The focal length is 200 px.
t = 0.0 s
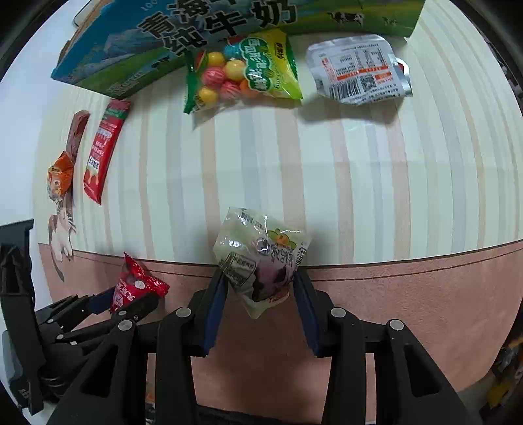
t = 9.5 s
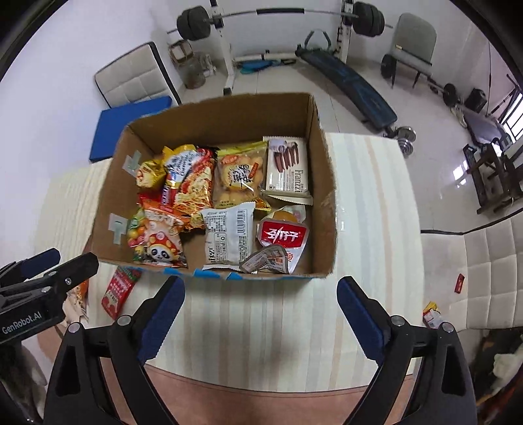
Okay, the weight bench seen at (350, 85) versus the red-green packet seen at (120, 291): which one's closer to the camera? The red-green packet.
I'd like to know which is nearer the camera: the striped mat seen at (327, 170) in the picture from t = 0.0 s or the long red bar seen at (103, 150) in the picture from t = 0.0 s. The striped mat.
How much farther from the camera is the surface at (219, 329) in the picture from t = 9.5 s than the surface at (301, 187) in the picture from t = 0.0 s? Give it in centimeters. 9.8 centimeters.
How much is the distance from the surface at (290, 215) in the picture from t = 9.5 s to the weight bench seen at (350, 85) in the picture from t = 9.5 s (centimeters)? 141.4 centimeters.
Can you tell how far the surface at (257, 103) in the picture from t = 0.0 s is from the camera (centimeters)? 16.1 centimeters.
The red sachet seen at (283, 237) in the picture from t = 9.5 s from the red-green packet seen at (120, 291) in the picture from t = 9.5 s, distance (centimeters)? 29.9 centimeters.
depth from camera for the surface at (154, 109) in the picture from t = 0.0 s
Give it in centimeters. 19.1 centimeters.
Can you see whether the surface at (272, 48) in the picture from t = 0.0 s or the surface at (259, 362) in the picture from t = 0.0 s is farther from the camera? The surface at (259, 362) in the picture from t = 0.0 s.
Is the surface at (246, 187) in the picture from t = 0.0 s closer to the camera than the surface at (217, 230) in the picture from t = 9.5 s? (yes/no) Yes.
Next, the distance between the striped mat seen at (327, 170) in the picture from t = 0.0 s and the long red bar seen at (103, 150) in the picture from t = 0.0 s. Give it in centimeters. 29.1 centimeters.
